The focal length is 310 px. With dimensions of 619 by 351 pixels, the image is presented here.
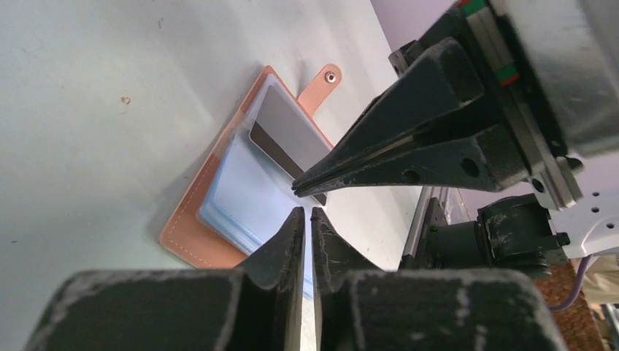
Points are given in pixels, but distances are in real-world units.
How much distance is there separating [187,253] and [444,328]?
143 mm

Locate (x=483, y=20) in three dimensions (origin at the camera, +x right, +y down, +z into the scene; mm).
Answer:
(54, -49, 98)

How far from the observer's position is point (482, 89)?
100 mm

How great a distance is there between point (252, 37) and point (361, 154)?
0.154 meters

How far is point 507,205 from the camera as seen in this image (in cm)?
36.8

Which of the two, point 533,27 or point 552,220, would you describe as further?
point 552,220

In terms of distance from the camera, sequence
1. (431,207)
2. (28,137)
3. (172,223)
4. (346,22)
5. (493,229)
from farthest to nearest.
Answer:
(431,207) > (346,22) > (493,229) > (172,223) > (28,137)

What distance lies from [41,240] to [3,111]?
0.049m

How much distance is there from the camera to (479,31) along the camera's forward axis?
0.320 feet

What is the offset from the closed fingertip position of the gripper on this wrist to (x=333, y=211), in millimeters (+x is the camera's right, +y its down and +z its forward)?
(21, 13, 122)

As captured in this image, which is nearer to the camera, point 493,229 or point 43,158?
point 43,158

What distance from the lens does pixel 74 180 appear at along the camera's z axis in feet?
0.408

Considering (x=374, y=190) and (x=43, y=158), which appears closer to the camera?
(x=43, y=158)

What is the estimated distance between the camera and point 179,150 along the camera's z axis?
0.167 m

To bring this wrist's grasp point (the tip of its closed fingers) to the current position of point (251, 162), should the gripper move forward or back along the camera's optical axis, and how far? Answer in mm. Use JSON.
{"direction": "forward", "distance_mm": 41}

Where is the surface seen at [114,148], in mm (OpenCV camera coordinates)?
(-89, -13, 141)

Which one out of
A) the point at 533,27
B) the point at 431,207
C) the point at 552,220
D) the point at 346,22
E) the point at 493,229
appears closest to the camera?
the point at 533,27

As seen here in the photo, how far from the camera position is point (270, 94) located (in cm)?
22.7

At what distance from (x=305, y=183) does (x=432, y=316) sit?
0.509 ft

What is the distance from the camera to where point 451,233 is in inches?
16.19

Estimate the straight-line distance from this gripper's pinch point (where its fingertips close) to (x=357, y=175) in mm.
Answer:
32

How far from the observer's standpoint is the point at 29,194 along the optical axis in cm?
11.3

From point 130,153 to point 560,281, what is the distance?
2.514ft

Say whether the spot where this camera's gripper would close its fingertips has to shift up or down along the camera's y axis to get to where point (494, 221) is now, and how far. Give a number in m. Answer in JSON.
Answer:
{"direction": "down", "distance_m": 0.036}

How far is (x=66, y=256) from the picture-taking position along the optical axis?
0.116 meters

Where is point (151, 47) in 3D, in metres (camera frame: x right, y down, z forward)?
(-0.087, -0.070, 0.170)

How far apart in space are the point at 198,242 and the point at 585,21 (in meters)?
0.164
